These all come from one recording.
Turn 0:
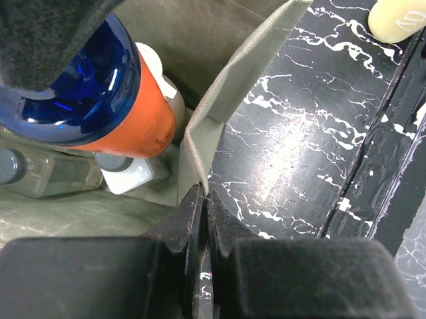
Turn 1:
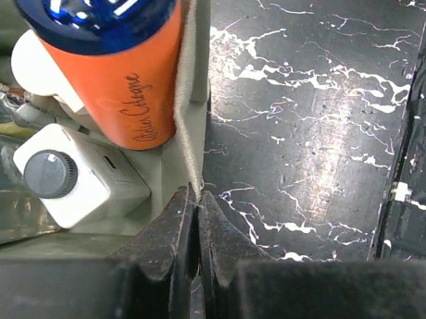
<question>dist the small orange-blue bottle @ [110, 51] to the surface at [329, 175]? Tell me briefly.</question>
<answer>Around 0.351 m.</answer>
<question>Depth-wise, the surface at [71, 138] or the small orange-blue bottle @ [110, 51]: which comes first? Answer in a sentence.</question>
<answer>The small orange-blue bottle @ [110, 51] is the nearer one.</answer>
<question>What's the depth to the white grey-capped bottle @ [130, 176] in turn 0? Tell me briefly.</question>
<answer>Roughly 0.259 m from the viewpoint.</answer>
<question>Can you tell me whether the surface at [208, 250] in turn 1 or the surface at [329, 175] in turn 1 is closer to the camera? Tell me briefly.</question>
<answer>The surface at [208, 250] in turn 1, it seems.</answer>
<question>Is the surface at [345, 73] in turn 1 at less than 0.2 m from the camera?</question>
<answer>No</answer>
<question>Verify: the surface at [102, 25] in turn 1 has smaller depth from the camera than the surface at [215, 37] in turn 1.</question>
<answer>Yes</answer>
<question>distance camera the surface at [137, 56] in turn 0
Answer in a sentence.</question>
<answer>I'd say 0.096 m.</answer>
